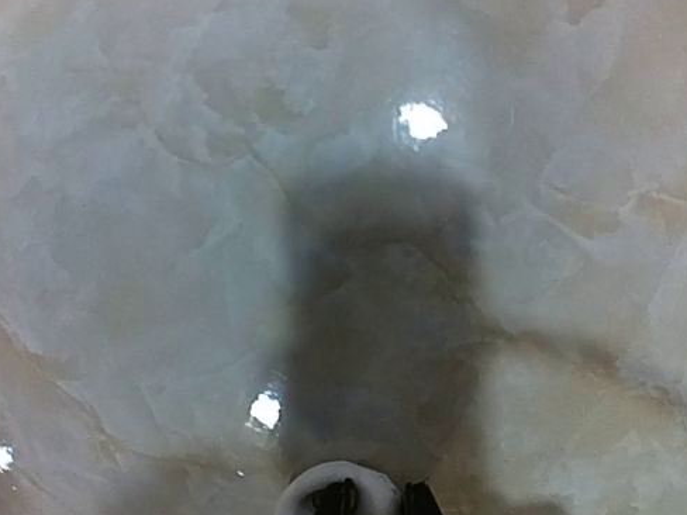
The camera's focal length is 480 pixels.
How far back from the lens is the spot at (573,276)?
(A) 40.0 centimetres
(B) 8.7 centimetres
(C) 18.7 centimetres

(B) 8.7 centimetres

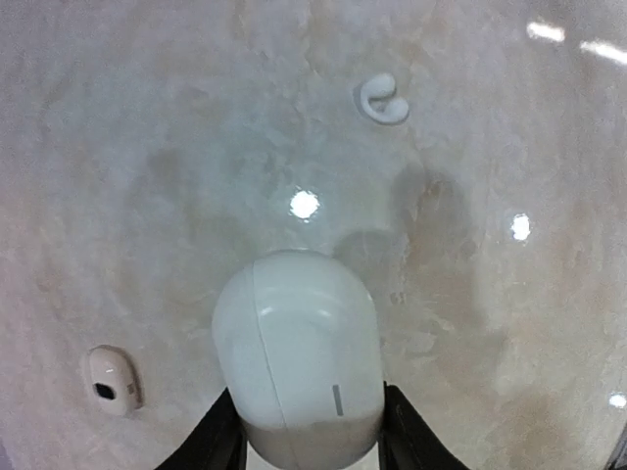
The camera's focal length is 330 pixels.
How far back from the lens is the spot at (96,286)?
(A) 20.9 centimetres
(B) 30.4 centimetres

(A) 20.9 centimetres

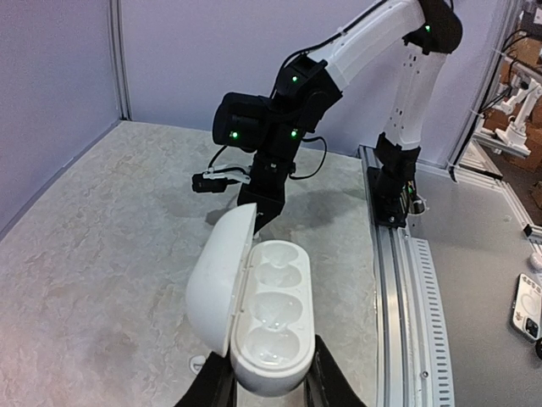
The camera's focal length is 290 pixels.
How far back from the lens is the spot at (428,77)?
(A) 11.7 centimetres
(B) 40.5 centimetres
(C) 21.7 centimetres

(B) 40.5 centimetres

